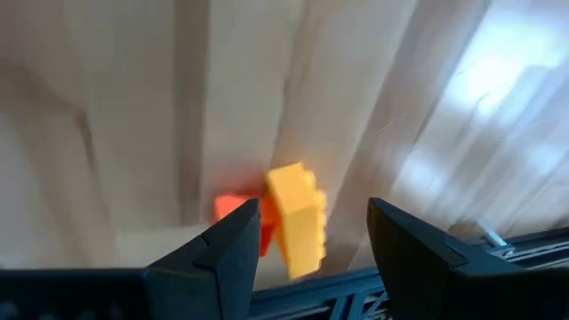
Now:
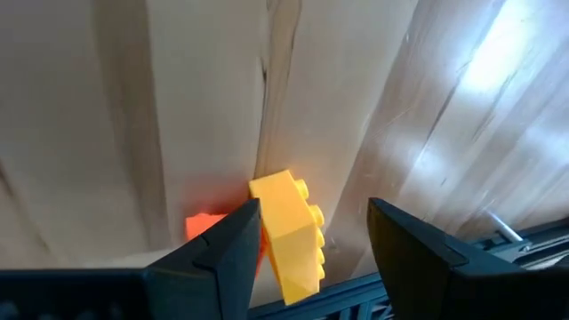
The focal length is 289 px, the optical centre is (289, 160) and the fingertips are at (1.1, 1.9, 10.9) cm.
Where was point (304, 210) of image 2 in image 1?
[310, 194]
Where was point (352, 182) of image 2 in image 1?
[348, 182]
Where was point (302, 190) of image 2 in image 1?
[311, 179]
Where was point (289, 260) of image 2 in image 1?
[297, 234]
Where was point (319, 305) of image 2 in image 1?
[316, 292]
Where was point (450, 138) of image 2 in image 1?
[434, 145]
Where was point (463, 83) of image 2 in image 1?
[445, 96]
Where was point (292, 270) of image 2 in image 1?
[299, 243]
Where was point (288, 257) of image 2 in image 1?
[296, 231]
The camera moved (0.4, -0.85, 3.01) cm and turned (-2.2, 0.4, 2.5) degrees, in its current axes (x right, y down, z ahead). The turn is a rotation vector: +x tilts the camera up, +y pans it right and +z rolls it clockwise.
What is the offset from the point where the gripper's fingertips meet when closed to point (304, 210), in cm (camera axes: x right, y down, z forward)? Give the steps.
Match in image 1: (310, 194)
Lens distortion: small
Without the rotation = (310, 194) rotated by (2.2, -0.4, -2.5) degrees = (309, 182)
Parallax in y = 182 − 210 = -28 px
Pixels from centre = 182 − 160 = 22 px
Depth = (focal length × move down − pixels from centre × move ahead) ÷ parallax = (289 × (-0.85) − 22 × 3.01) ÷ (-28) = (-245.65 − 66.22) ÷ (-28) = -311.87 ÷ (-28) = 11.1 cm
Right of the camera = (x − centre x) × depth ÷ focal length = (304 − 289) × 11.1 ÷ 289 = 0.6 cm
Down from the camera = (y − centre y) × depth ÷ focal length = (210 − 160) × 11.1 ÷ 289 = 1.9 cm
Offset = (right, down, depth) − fingertips = (0.6, 1.9, 11.1) − (1.1, 1.9, 10.9) = (-0.5, 0.0, 0.2) cm
If I closed now, would that point be between the fingertips? yes
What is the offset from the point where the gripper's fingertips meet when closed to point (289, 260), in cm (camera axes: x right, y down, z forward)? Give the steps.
Match in image 1: (297, 234)
Lens distortion: small
Without the rotation = (297, 234) rotated by (2.2, -0.4, -2.5) degrees = (298, 222)
Parallax in y = 222 − 260 = -38 px
Pixels from centre = 222 − 160 = 62 px
Depth = (focal length × move down − pixels from centre × move ahead) ÷ parallax = (289 × (-0.85) − 62 × 3.01) ÷ (-38) = (-245.65 − 186.62) ÷ (-38) = -432.27 ÷ (-38) = 11.4 cm
Right of the camera = (x − centre x) × depth ÷ focal length = (289 − 289) × 11.4 ÷ 289 = 0.0 cm
Down from the camera = (y − centre y) × depth ÷ focal length = (260 − 160) × 11.4 ÷ 289 = 3.9 cm
Offset = (right, down, depth) − fingertips = (0.0, 3.9, 11.4) − (1.1, 1.9, 10.9) = (-1.1, 2.0, 0.5) cm
If I closed now, would that point be between the fingertips? no
